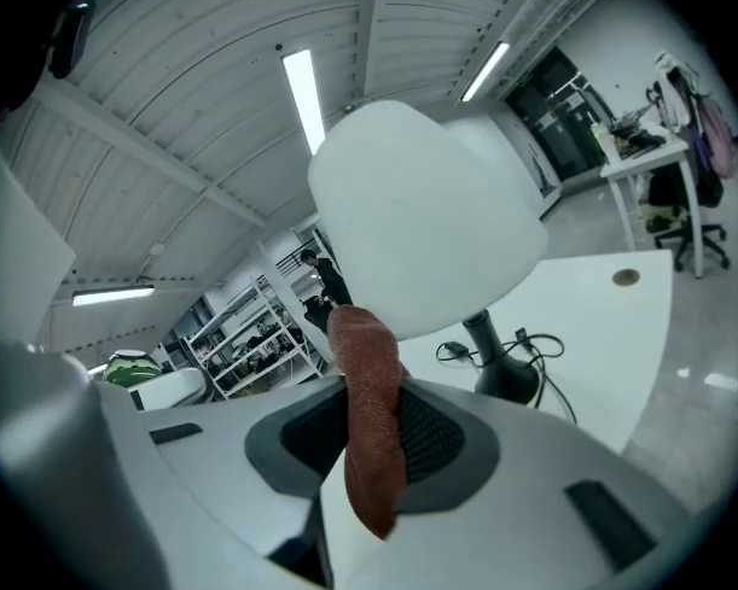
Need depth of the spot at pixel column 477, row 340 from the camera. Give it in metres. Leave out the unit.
0.21
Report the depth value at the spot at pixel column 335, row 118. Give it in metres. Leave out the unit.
1.75
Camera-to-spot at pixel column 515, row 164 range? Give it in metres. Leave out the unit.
2.33
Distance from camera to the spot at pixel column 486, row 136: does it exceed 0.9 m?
yes
